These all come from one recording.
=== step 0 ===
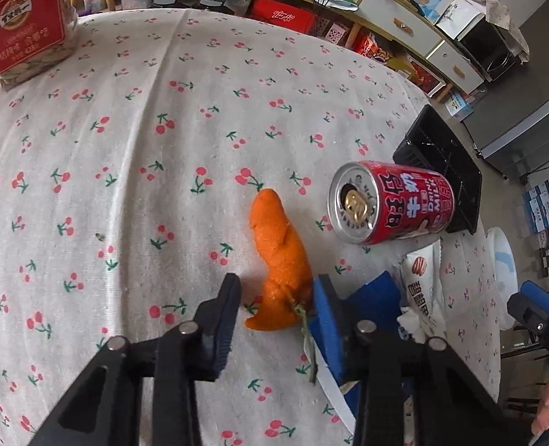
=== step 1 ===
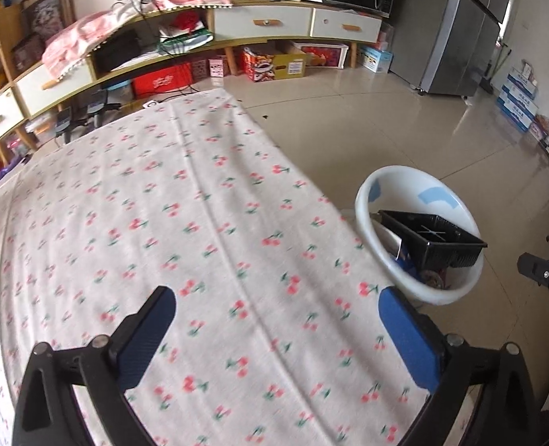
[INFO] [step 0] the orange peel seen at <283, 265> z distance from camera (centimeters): 11.6
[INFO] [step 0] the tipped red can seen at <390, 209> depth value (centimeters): 11.8
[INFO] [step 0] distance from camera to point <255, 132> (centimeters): 16.0
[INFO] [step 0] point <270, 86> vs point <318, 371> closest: point <318, 371>
